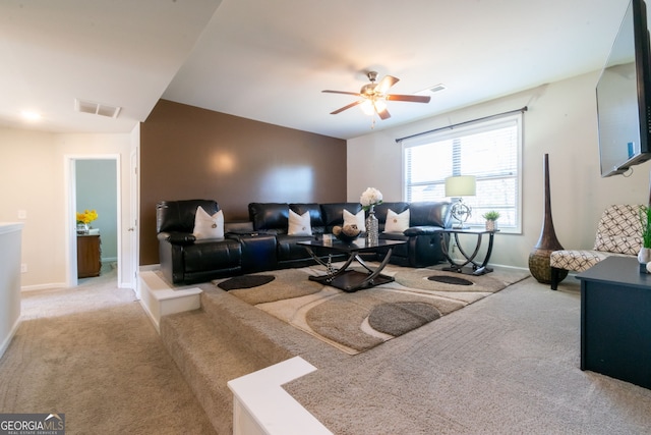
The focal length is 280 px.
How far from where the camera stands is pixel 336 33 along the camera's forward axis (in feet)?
8.11

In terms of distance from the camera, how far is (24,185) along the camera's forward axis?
406 centimetres

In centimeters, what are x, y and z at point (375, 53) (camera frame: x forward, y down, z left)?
(281, -164, -51)

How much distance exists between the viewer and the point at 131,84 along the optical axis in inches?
103

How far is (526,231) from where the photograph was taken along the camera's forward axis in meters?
3.83

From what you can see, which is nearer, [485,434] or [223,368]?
[485,434]

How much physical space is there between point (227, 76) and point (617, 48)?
3.38 metres

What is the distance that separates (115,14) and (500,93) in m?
4.32

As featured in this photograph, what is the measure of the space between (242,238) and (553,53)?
3.94 m

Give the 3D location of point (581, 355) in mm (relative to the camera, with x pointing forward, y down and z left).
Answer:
(1462, 717, -1336)

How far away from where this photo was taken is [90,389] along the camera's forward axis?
1832 mm

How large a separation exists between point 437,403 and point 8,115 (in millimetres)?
5333

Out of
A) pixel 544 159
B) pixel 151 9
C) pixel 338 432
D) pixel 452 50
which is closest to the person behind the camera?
pixel 338 432

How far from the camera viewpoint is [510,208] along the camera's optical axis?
4.01 metres

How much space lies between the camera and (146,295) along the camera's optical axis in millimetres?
3162

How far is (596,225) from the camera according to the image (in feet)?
10.7

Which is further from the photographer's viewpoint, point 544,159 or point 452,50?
point 544,159

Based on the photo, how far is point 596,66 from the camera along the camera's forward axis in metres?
3.14

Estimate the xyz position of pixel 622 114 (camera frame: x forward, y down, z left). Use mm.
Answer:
(1671, -613, -1769)

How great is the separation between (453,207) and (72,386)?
4.58 metres

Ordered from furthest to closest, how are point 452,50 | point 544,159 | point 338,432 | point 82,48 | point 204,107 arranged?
point 204,107
point 544,159
point 452,50
point 82,48
point 338,432

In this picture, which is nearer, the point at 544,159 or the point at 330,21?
the point at 330,21

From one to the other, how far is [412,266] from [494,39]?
273 cm
